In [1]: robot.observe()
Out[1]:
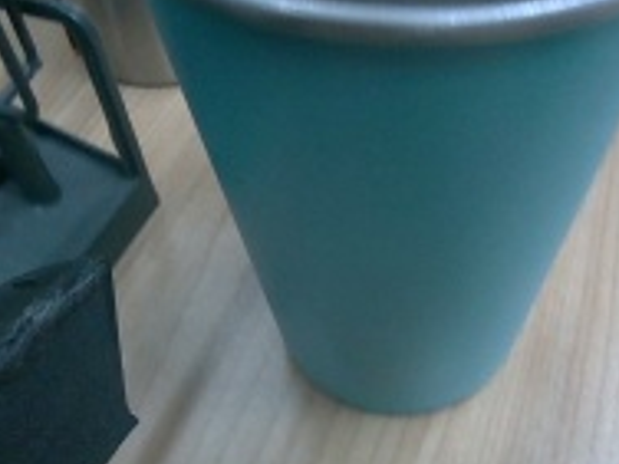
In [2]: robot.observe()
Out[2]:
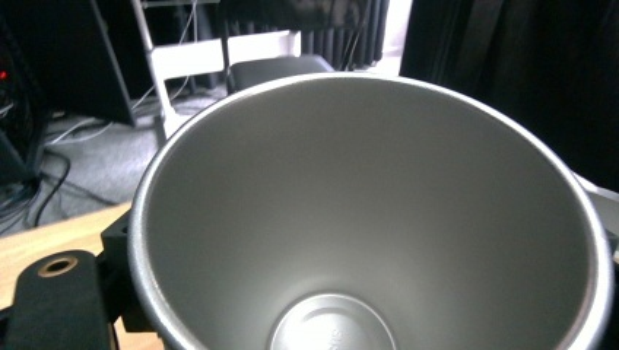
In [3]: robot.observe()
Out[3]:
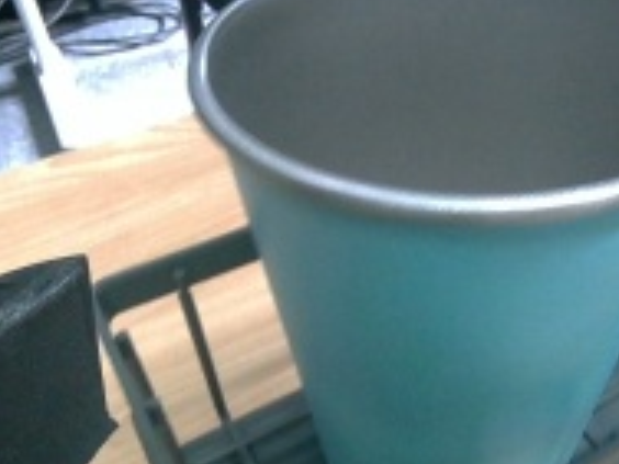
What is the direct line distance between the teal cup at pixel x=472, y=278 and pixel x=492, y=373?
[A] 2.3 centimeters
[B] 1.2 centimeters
[A] 2.3 centimeters
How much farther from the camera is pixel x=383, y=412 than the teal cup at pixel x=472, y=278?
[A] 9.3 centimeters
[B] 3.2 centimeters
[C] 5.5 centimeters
[B] 3.2 centimeters
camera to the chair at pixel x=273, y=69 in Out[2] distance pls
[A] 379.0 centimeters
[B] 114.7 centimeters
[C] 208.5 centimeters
[B] 114.7 centimeters
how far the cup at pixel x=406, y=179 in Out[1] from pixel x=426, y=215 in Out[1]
0.8 centimeters
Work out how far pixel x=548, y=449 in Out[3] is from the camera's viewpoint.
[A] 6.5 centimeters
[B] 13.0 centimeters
[B] 13.0 centimeters
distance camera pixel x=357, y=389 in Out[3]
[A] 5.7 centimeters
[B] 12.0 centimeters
[B] 12.0 centimeters
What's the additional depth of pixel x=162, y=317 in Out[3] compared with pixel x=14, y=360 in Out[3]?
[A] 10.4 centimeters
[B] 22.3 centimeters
[B] 22.3 centimeters
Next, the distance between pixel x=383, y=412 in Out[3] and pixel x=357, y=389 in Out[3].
0.6 centimeters
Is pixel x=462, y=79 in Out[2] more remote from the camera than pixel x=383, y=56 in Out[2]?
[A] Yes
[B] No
[B] No
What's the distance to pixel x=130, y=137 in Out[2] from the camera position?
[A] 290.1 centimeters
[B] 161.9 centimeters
[B] 161.9 centimeters
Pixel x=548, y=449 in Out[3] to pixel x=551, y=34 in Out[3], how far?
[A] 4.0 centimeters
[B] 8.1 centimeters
[B] 8.1 centimeters
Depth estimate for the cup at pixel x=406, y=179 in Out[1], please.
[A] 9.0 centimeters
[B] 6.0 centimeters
[A] 9.0 centimeters
